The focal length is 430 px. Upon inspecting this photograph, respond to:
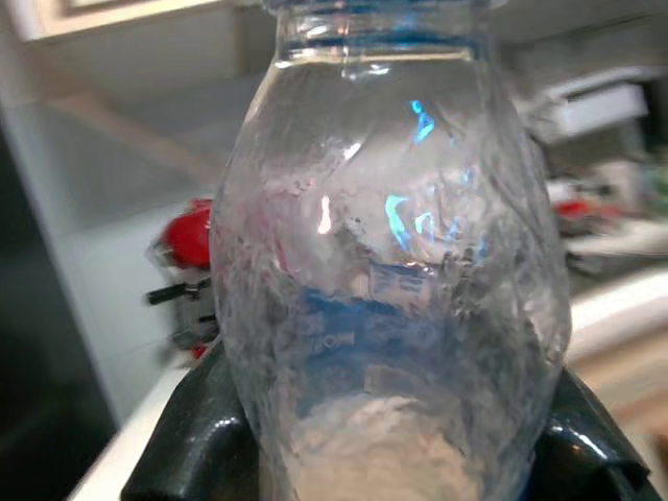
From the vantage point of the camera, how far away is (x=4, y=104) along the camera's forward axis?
33.25 inches

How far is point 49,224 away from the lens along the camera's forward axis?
877mm

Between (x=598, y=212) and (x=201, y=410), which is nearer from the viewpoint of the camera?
(x=201, y=410)

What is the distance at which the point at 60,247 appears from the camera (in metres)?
0.883

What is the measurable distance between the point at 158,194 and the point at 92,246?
0.571 ft

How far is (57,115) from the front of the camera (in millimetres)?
871

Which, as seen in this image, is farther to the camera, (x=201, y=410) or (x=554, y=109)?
(x=554, y=109)

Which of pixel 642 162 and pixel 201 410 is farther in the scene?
pixel 642 162

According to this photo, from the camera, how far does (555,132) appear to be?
94.3 centimetres

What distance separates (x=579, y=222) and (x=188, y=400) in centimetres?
94.4

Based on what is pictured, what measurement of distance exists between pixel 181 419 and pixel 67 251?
3.243 feet

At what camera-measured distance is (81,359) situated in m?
0.858

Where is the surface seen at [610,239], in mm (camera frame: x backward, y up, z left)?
(-821, 27, -523)

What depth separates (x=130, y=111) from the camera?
886 mm

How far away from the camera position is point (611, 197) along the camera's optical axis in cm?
85.3

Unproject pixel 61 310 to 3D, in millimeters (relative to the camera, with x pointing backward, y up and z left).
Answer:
(-842, -113, 553)

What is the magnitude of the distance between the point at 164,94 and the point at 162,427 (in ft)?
2.945

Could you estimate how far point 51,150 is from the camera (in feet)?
2.860

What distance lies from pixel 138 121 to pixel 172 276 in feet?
1.186

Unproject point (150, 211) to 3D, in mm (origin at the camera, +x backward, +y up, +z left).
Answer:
(-905, 89, 402)
